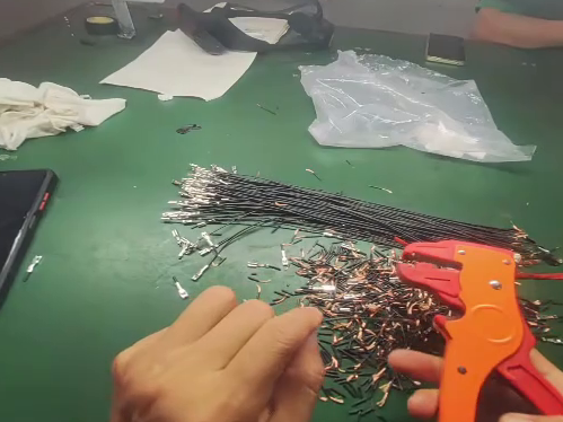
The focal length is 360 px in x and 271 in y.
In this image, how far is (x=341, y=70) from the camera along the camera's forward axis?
1.433 feet

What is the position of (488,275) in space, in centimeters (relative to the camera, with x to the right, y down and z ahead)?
(12.4, 5.1, 21.1)

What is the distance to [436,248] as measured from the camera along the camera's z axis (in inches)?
8.97

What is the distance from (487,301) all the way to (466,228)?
5.44 inches

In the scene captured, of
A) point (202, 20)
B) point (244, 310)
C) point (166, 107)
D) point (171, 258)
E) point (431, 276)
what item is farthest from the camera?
point (202, 20)

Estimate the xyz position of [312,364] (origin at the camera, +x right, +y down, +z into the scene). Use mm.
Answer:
(15, 87, 169)

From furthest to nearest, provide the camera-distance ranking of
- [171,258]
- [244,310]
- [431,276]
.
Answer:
[171,258], [431,276], [244,310]

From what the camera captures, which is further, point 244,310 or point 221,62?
point 221,62

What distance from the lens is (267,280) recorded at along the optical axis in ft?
0.968

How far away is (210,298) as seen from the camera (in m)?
0.177

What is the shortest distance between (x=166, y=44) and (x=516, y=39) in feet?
2.314

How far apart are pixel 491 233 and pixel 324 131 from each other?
0.729 feet

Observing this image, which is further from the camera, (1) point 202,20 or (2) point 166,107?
(1) point 202,20

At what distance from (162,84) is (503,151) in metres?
0.457

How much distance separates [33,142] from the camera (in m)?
0.410

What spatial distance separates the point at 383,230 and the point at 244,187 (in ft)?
0.461

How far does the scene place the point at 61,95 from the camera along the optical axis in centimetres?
41.1

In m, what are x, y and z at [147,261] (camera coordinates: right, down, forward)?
(-0.105, 0.051, 0.308)

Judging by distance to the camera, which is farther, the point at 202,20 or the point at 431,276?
the point at 202,20

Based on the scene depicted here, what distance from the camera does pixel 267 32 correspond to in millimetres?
632

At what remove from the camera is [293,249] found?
315 mm

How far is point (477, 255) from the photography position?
22.0 cm

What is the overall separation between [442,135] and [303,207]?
7.91 inches
